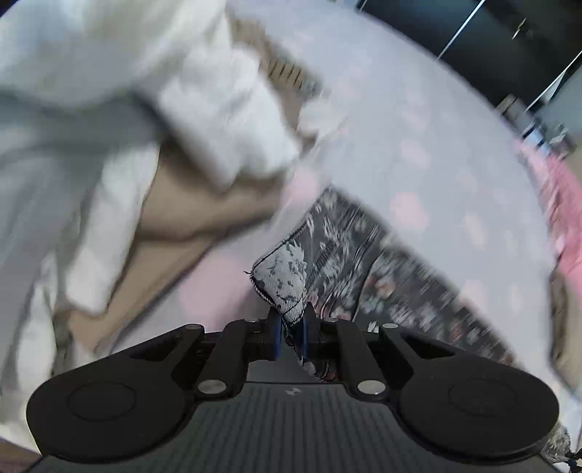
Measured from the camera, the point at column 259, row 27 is 28.1 centimetres away.
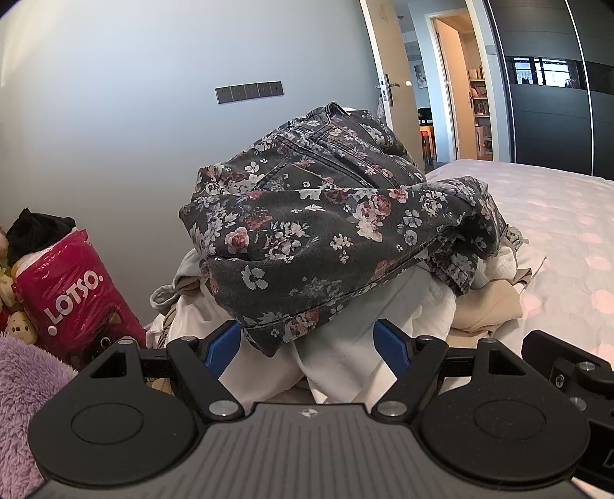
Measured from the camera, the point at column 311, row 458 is 4.5 centimetres away.
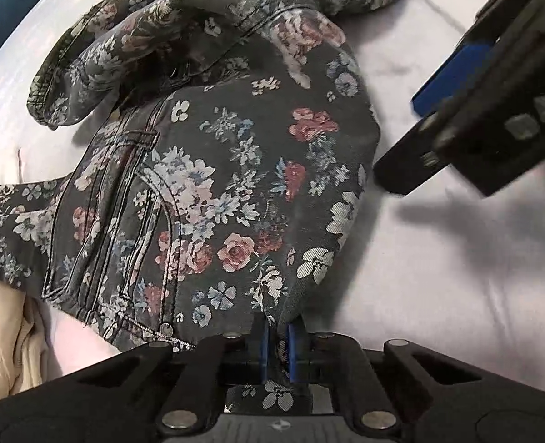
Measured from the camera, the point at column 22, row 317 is 21.8 centimetres away.
